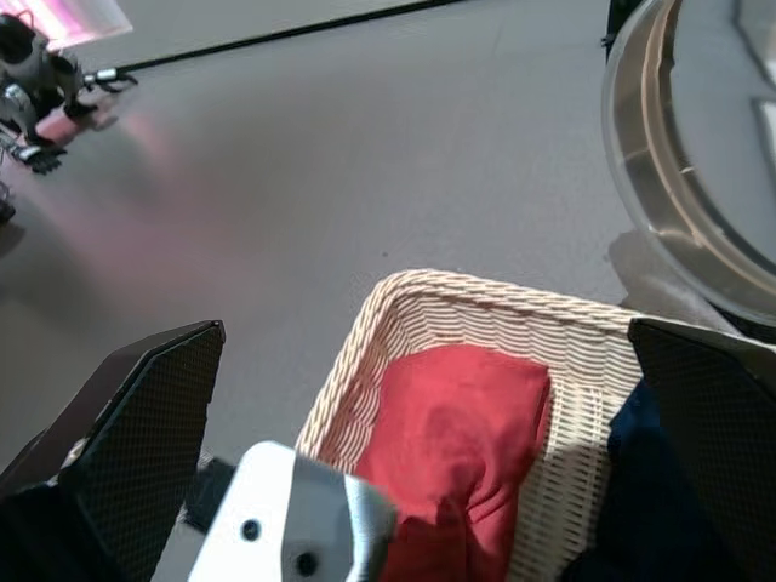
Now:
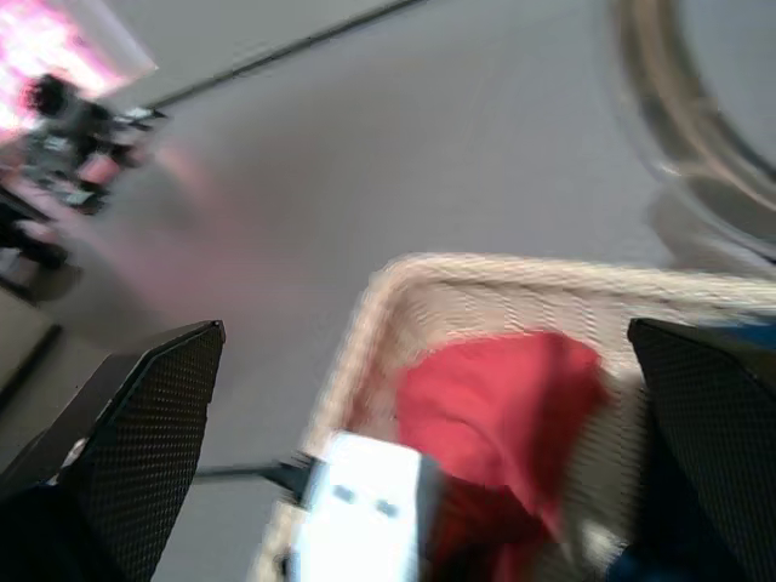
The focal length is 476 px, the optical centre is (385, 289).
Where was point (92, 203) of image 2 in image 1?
[44, 160]
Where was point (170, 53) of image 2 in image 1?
[147, 17]
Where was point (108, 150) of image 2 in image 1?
[68, 108]
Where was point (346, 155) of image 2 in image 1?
[323, 151]
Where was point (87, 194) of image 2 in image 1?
[36, 149]
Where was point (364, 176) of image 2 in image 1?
[340, 174]
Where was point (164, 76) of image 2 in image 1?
[137, 41]
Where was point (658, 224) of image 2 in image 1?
[617, 260]
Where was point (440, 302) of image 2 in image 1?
[431, 315]
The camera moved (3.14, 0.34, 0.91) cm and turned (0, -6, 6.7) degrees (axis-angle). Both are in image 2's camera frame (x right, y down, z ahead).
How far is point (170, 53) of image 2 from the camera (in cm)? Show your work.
Match in image 1: (147, 17)
Lens distortion: small
Corrected for the turn = (147, 17) rotated by (0, 6, -6.7) degrees = (178, 55)
Parallax in x = 178 − 170 = 8 px, too small to triangulate
Depth by eye ≈ 215.8 cm
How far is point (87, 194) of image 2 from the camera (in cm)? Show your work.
Match in image 1: (36, 149)
Lens distortion: small
Corrected for the turn = (36, 149) rotated by (0, 6, -6.7) degrees = (95, 195)
Parallax in x = 95 − 87 = 8 px, too small to triangulate
Depth by eye ≈ 191.3 cm
